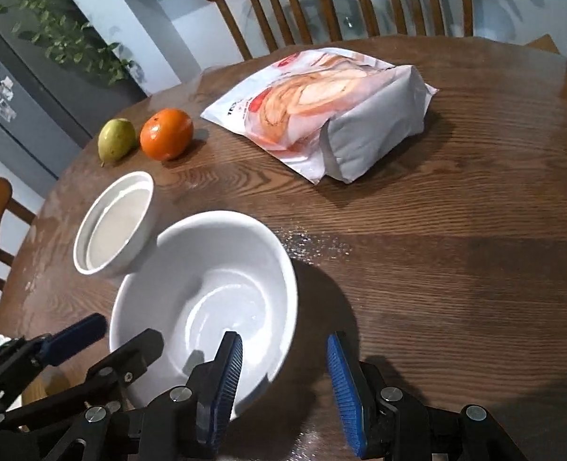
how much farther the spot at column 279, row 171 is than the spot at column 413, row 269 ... 80 mm
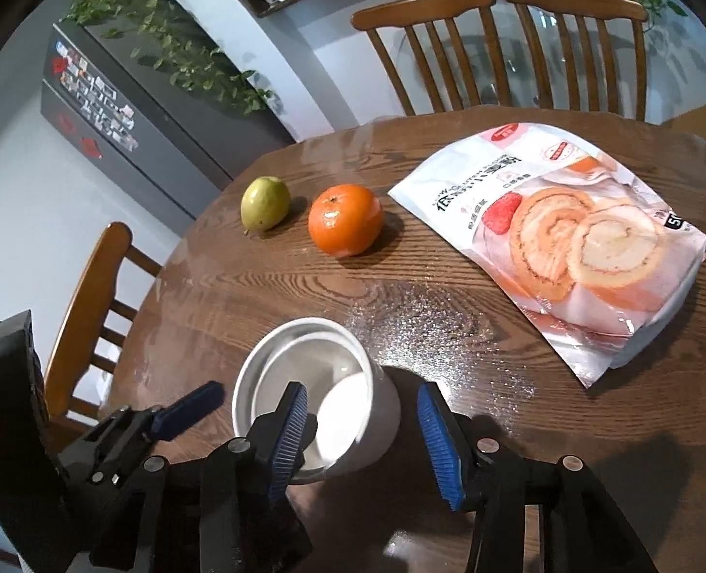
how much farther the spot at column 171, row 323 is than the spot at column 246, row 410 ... 210 mm
